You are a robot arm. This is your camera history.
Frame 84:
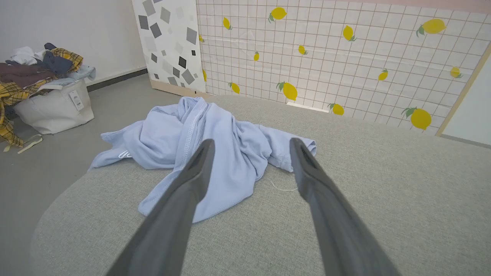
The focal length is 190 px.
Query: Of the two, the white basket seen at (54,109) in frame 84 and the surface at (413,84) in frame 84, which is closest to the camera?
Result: the surface at (413,84) in frame 84
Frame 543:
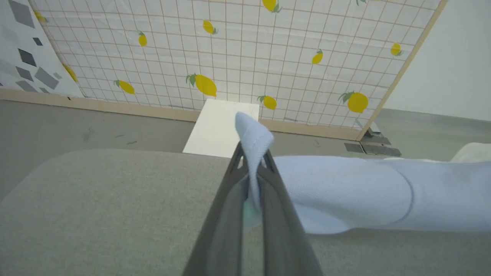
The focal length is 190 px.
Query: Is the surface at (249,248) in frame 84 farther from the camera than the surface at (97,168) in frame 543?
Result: nope
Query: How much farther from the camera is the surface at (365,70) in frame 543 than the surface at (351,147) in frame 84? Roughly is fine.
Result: 29 centimeters
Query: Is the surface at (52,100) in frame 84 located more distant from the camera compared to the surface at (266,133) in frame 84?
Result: yep
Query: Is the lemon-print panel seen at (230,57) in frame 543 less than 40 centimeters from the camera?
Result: nope
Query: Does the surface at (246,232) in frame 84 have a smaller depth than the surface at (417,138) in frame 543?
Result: yep
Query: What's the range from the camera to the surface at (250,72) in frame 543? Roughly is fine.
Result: 68 centimeters
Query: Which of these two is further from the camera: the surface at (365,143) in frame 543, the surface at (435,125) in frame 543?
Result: the surface at (435,125) in frame 543
